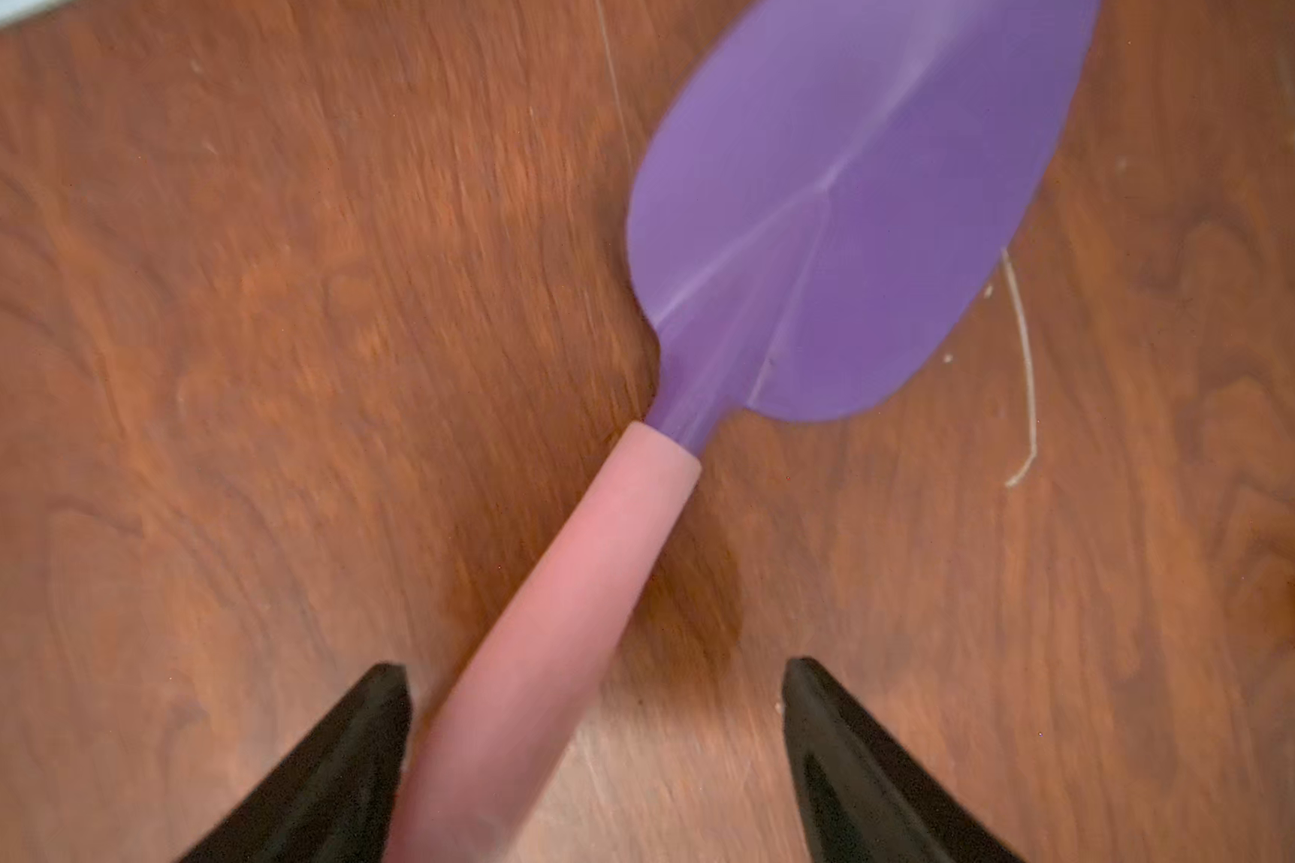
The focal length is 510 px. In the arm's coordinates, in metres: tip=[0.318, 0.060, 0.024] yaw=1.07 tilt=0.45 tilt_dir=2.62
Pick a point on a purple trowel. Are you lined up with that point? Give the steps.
Purple trowel: pixel (849, 154)
Spot straight below the gripper: (603, 694)
Offset right in the picture ≈ 0.053 m
Offset up in the picture ≈ 0.102 m
Picture right, in the arm's axes = (cos(yaw), sin(yaw)) = (cos(1.07), sin(1.07)) = (0.480, 0.877)
Picture up, in the arm's axes = (-sin(yaw), cos(yaw)) = (-0.877, 0.480)
Move = offset right · picture right + offset up · picture up = 0.053 · (0.480, 0.877) + 0.102 · (-0.877, 0.480) = (-0.064, 0.095) m
New position = tip + move = (0.318, 0.060) + (-0.064, 0.095) = (0.254, 0.155) m
Length of the move = √((-0.064)² + 0.095²) = 0.115 m
Lined up (within 0.02 m)? 0.115 ≥ 0.02, so no
